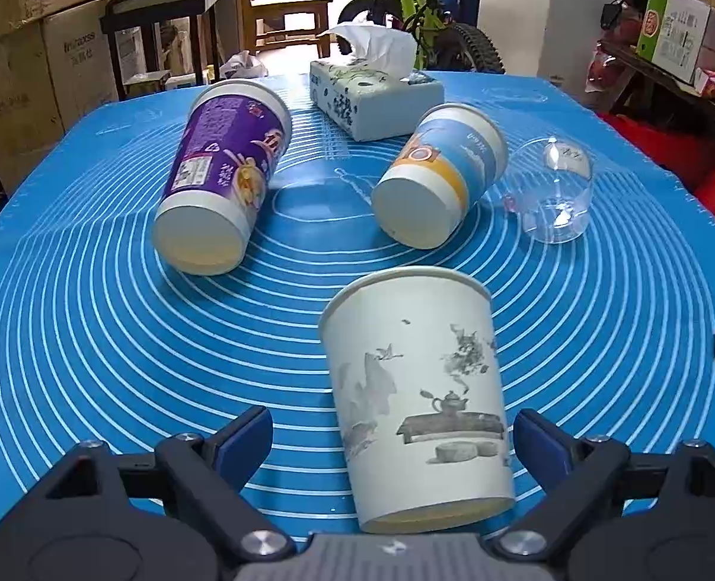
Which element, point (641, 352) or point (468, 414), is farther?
point (641, 352)

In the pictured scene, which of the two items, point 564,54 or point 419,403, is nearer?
point 419,403

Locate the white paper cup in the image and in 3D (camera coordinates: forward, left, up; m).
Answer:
[419, 395], at (0.121, -0.017, -0.029)

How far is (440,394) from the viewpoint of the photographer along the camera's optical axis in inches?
4.74

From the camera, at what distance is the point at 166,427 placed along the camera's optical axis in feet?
0.560

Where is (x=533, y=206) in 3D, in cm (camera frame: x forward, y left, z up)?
(24.9, -10.5, 5.2)

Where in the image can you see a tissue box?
(374, 95)

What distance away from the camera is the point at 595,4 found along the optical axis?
0.988m

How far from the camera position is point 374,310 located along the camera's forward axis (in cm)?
13.6

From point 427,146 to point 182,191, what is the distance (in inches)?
5.28

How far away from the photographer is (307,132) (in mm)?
381

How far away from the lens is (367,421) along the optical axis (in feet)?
0.408

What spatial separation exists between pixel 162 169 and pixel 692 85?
0.996 metres

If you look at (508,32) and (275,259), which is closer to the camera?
(275,259)

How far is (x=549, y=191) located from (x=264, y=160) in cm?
17.1

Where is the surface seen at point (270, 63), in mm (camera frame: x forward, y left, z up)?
(1881, 432, 1073)

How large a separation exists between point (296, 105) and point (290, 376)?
1.126ft

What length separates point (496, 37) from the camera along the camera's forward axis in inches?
55.94

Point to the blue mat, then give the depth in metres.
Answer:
(98, 335), 0.208 metres

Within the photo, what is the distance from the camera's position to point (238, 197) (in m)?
0.221
